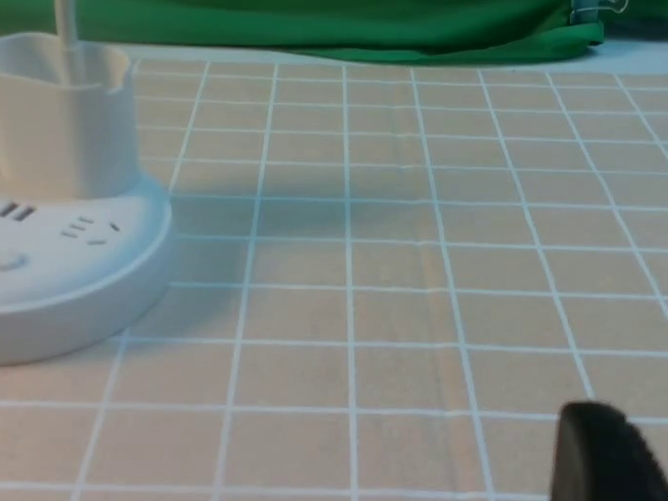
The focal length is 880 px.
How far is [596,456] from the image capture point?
10.2cm

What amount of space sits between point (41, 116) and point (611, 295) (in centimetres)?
27.2

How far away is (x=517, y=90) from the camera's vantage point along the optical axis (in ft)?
1.973

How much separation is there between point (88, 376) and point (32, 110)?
12.1cm

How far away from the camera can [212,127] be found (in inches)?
21.07

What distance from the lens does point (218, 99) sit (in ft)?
1.866

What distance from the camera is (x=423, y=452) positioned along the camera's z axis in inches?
12.93

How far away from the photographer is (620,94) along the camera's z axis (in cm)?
60.3

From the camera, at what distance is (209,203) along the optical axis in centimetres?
46.4

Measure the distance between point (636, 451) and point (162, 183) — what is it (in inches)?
15.82

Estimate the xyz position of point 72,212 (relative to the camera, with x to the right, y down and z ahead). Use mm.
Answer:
(-117, -17, 394)

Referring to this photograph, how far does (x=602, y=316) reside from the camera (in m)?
0.401

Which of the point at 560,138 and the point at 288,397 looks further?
the point at 560,138

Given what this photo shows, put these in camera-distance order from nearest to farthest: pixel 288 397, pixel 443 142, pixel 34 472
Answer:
1. pixel 34 472
2. pixel 288 397
3. pixel 443 142

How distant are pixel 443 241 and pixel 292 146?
12.4 centimetres

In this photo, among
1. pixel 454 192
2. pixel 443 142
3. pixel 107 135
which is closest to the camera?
pixel 107 135

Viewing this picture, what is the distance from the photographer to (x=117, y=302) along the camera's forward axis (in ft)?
1.205

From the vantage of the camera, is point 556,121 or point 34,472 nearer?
point 34,472

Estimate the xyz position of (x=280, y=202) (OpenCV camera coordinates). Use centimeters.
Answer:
(-2.9, -2.6, 46.7)

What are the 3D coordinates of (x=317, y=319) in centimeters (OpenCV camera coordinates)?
(-0.7, 3.1, 38.8)

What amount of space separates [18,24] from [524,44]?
1.203 ft

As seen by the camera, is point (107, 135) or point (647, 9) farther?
point (647, 9)

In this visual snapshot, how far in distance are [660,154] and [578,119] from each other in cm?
6.0
